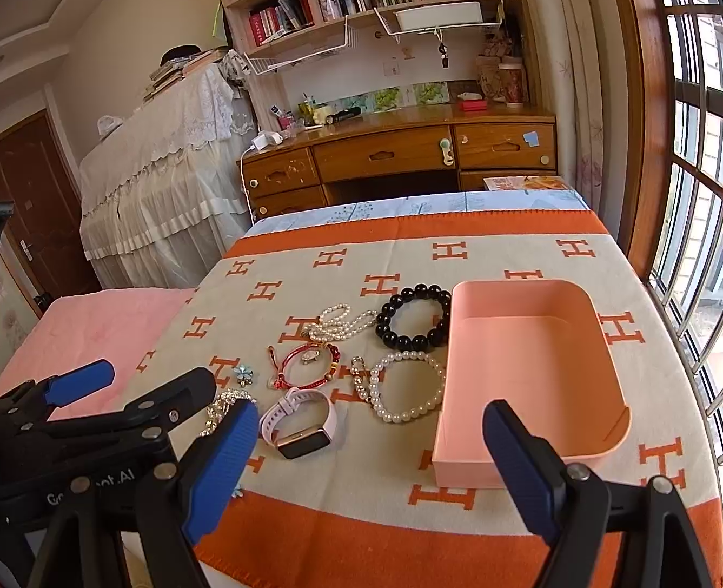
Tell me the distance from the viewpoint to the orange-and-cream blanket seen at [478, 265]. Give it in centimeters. 38.8 centimeters
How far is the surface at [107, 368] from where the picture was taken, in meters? 0.177 meters
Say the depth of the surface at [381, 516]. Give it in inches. 7.5 inches
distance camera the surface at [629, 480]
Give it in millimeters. 148 millimeters
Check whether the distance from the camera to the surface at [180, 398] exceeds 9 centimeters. yes
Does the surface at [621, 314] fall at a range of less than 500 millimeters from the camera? yes
